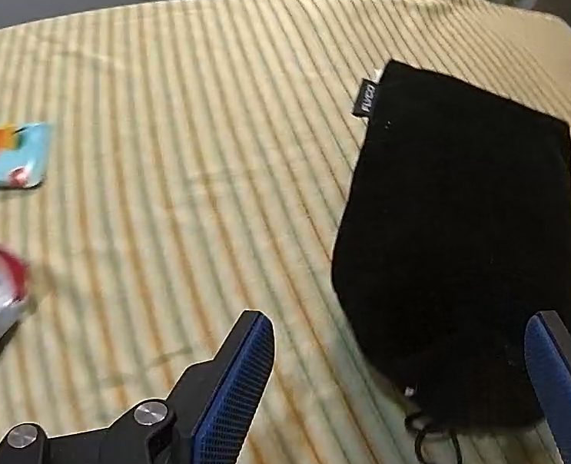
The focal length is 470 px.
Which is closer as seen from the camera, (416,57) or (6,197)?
(6,197)

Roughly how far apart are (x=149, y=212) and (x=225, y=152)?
45mm

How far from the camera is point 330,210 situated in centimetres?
20.2

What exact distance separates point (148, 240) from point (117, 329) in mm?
38

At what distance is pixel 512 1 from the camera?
0.74 meters

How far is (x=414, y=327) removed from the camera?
0.14m

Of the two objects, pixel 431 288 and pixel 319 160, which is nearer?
pixel 431 288

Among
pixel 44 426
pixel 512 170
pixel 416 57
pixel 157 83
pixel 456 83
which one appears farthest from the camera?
pixel 416 57

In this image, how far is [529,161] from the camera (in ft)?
0.58

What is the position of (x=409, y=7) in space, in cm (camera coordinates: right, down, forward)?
(8.4, -16.4, 30.8)

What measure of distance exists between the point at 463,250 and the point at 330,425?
0.254 ft

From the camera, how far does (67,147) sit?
0.652 ft

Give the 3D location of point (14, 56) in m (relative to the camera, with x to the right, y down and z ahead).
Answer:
(-0.159, -0.091, 0.224)

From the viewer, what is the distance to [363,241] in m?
0.16

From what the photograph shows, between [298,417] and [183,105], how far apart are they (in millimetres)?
149

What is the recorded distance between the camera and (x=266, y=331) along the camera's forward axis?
118 millimetres

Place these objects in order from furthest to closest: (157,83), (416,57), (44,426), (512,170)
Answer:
(416,57) → (157,83) → (512,170) → (44,426)

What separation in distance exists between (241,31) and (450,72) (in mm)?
134

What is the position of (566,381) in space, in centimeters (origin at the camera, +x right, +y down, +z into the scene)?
(5.4, 3.1, 7.9)

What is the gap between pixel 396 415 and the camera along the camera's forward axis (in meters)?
0.16

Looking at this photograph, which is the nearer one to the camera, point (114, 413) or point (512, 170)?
point (114, 413)

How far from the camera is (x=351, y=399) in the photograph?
0.16 metres

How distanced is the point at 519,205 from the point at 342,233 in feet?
0.23
